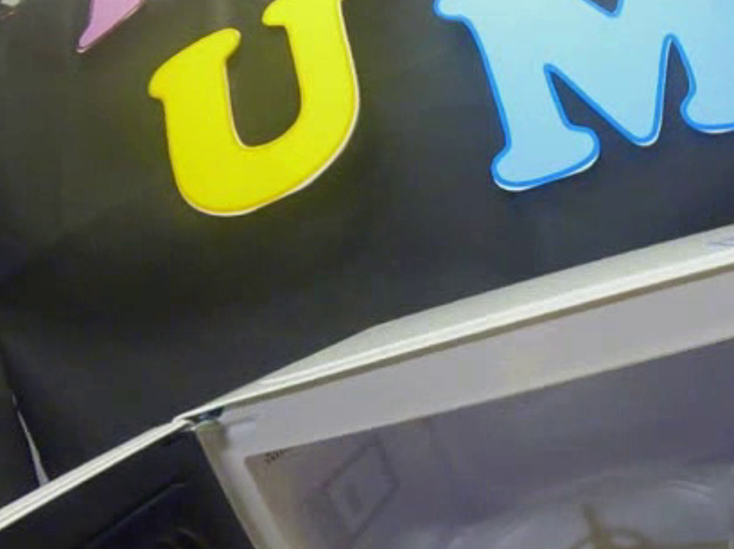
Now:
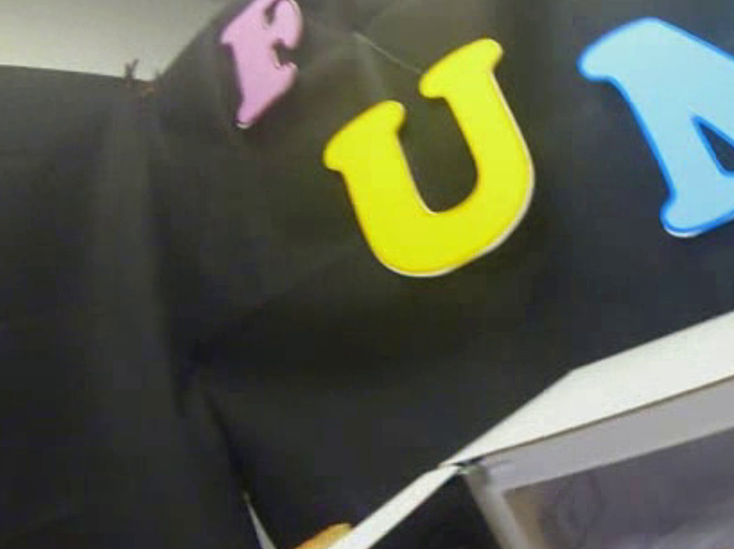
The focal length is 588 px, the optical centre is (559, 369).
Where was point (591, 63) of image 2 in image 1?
[447, 2]
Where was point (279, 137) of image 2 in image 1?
[111, 62]
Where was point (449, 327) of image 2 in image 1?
[248, 276]
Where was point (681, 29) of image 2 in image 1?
out of view
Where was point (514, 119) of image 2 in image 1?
[351, 52]
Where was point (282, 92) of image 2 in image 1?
[128, 17]
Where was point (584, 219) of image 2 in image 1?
[409, 167]
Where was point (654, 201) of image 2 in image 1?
[487, 151]
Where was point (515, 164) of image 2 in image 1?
[342, 99]
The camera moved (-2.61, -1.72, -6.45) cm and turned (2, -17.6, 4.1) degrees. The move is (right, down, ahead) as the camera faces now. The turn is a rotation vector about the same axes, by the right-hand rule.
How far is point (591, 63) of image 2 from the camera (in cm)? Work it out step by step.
In image 1: (447, 2)
Lens distortion: too large to triangulate
Depth: about 58.3 cm
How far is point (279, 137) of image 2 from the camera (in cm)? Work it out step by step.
In image 1: (111, 62)
Lens distortion: too large to triangulate
Depth: about 76.4 cm
